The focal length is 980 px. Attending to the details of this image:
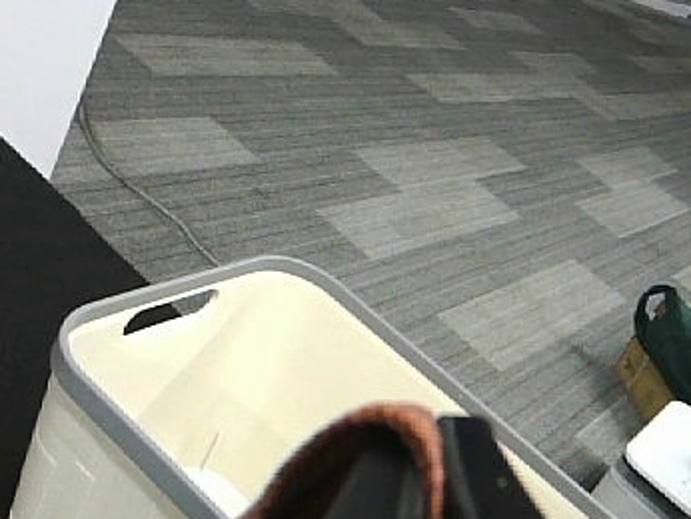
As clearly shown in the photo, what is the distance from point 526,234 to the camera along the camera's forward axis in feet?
11.011

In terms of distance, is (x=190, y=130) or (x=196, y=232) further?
(x=190, y=130)

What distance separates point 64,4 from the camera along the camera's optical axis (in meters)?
1.401

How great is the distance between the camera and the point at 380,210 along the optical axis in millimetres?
3038

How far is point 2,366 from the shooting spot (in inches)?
33.21

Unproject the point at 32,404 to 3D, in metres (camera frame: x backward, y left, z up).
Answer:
(-0.822, 0.249, -0.116)

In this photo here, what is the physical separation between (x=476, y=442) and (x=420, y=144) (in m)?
3.553

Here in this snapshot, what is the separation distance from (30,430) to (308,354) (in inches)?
8.81

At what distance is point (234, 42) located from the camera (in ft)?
12.048

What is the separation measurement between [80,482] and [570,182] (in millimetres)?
3571

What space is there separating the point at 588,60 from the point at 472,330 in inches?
141.75

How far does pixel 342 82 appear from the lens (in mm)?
3805

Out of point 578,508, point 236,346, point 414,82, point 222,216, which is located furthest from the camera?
point 414,82

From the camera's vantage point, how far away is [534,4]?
251.09 inches

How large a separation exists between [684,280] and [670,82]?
9.831 feet

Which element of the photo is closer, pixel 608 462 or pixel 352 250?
pixel 608 462

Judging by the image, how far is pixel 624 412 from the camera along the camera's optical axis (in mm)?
2661

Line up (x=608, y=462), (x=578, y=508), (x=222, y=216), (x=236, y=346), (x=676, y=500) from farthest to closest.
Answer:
(x=222, y=216), (x=608, y=462), (x=676, y=500), (x=236, y=346), (x=578, y=508)

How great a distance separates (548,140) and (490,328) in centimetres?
179.1

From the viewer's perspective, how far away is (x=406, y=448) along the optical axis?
0.347 feet

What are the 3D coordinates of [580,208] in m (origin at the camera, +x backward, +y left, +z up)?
(-3.778, -0.914, 0.198)

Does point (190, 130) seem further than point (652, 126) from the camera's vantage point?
No

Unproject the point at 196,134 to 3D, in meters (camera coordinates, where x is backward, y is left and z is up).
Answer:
(-2.939, 0.436, 0.368)
